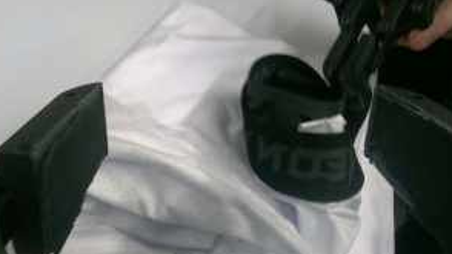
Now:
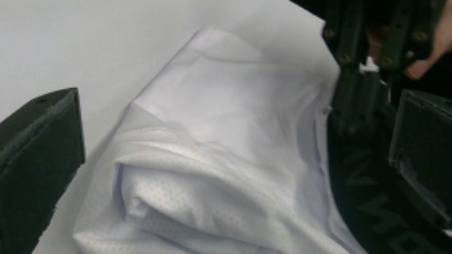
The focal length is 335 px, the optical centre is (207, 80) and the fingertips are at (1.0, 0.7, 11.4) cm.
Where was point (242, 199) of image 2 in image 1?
[195, 186]
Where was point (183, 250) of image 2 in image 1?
[138, 241]
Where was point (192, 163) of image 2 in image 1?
[141, 151]
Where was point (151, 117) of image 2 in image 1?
[110, 101]
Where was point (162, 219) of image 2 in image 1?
[113, 210]
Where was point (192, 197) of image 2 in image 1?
[144, 186]
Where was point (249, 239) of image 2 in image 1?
[206, 227]
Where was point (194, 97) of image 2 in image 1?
[162, 77]
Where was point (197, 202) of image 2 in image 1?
[149, 191]
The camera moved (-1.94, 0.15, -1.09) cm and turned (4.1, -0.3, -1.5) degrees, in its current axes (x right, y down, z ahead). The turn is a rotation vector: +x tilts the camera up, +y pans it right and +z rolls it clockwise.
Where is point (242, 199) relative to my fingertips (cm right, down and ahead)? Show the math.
Same point in image 1: (195, 186)
Lens distortion: small
Without the rotation = (195, 186) rotated by (-4.1, 0.3, 1.5) degrees = (193, 213)
Shift in x = 193 - 242 = -49 px
Pixels from centre = 193 - 207 = -14 px
Depth = (focal length * move right - pixels from centre * move ahead) / shift = (335 * (-1.94) - (-14) * (-1.09)) / (-49) = (-649.9 - 15.26) / (-49) = -665.16 / (-49) = 13.6 cm
Right of the camera = (x - centre x) * depth / focal length = (242 - 207) * 13.6 / 335 = 1.4 cm
Down from the camera = (y - centre y) * depth / focal length = (199 - 80) * 13.6 / 335 = 4.8 cm
From the fingertips = (right, down, depth) - fingertips = (1.4, 4.8, 13.6) - (1.0, 0.7, 11.4) = (0.4, 4.1, 2.2) cm
Between the fingers? no
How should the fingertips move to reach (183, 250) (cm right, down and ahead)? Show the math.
Same point in image 1: (138, 241)
Lens distortion: small
Without the rotation = (138, 241) rotated by (-4.1, 0.3, 1.5) degrees = (133, 269)
Shift in x = 133 - 183 = -50 px
Pixels from centre = 133 - 207 = -74 px
Depth = (focal length * move right - pixels from centre * move ahead) / shift = (335 * (-1.94) - (-74) * (-1.09)) / (-50) = (-649.9 - 80.66) / (-50) = -730.56 / (-50) = 14.6 cm
Right of the camera = (x - centre x) * depth / focal length = (183 - 207) * 14.6 / 335 = -1.0 cm
Down from the camera = (y - centre y) * depth / focal length = (250 - 80) * 14.6 / 335 = 7.4 cm
From the fingertips = (right, down, depth) - fingertips = (-1.0, 7.4, 14.6) - (1.0, 0.7, 11.4) = (-2.0, 6.7, 3.2) cm
Between the fingers? no
